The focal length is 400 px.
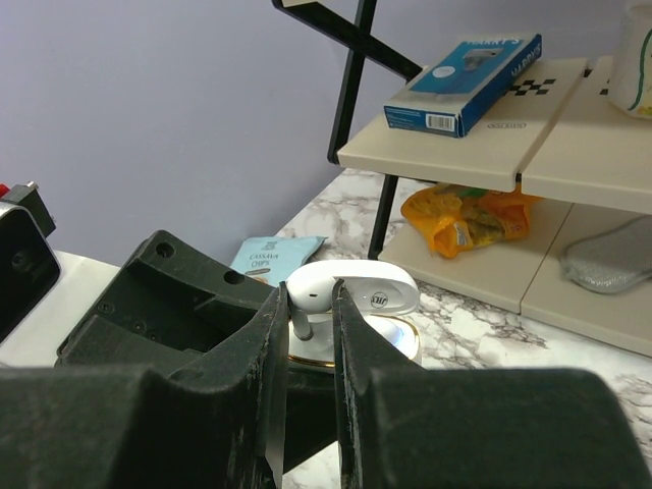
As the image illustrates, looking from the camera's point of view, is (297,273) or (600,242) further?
(600,242)

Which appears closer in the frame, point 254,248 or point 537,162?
point 537,162

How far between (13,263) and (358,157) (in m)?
0.412

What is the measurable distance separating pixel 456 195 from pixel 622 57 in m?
0.245

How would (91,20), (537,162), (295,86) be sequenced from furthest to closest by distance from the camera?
(295,86), (91,20), (537,162)

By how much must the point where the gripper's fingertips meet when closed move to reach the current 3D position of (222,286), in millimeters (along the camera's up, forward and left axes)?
(2, 29, 41)

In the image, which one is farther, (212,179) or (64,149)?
(212,179)

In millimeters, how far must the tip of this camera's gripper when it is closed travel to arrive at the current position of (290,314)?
10

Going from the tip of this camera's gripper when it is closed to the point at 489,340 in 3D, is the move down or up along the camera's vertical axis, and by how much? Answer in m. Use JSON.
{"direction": "down", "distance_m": 0.103}

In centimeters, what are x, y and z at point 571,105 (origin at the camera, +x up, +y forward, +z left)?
(15.5, 43.5, -26.6)

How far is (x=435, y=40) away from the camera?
69.1 cm

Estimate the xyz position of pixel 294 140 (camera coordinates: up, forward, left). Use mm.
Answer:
(229, 861, 73)

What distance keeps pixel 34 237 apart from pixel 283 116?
723 millimetres

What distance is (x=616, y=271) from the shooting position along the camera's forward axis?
48.0 centimetres

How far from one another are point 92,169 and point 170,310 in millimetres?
548

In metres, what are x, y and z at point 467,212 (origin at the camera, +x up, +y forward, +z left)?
(0.049, 0.571, -0.198)

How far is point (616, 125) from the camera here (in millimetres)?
386

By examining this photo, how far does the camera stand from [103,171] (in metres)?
0.627

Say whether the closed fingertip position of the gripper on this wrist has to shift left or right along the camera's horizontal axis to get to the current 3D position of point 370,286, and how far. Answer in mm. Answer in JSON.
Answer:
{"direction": "right", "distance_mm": 22}

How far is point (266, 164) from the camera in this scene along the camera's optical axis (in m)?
0.829

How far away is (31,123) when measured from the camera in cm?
54.8

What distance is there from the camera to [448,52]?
562 millimetres

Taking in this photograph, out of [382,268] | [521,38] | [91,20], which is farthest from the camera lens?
[91,20]

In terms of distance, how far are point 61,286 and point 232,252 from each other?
674mm

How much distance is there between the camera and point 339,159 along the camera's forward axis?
531 millimetres

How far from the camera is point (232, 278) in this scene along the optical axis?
185 millimetres

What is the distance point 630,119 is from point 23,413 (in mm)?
499
